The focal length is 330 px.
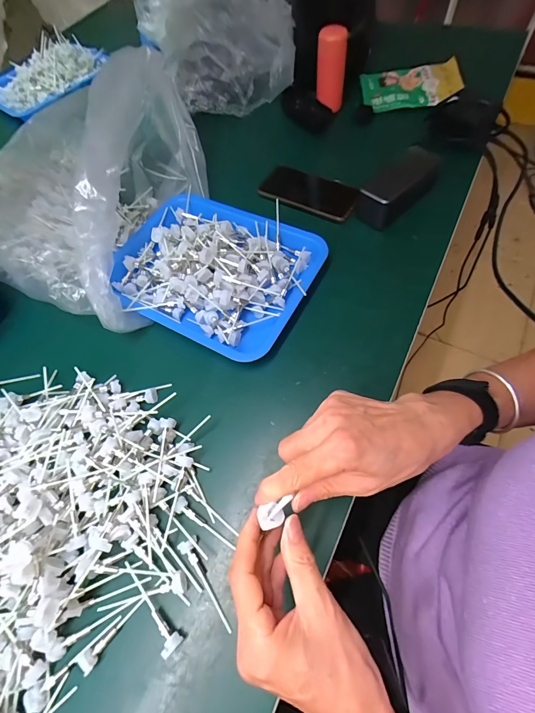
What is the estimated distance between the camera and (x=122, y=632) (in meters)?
0.30

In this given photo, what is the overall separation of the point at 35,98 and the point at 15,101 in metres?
0.06

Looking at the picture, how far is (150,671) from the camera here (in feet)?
0.95

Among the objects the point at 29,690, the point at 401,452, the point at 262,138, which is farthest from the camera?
the point at 262,138

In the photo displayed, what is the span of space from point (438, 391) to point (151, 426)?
0.30 meters

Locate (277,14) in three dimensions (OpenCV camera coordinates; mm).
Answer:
(20, -690, 666)

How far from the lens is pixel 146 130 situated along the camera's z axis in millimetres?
544

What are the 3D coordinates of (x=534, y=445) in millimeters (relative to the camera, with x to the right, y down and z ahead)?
(201, 67, 249)

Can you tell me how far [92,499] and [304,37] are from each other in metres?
0.80

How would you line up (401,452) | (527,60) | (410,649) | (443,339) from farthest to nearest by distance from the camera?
(527,60) > (443,339) > (410,649) > (401,452)

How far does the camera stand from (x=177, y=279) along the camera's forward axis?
442 mm

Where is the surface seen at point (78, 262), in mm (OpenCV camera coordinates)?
(-230, -115, 403)

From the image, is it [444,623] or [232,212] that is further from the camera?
[232,212]

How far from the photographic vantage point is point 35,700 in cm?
28.0

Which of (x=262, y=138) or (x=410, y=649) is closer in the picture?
(x=410, y=649)

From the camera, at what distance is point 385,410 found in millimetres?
259

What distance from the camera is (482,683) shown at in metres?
0.20

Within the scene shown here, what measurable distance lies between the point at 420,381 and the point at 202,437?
1.10 m

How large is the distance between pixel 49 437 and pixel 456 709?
0.48m

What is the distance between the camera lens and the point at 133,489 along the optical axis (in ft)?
1.15

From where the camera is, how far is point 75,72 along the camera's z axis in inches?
30.72

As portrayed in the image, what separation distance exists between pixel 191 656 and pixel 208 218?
54.4 cm

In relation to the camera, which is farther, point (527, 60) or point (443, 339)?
point (527, 60)
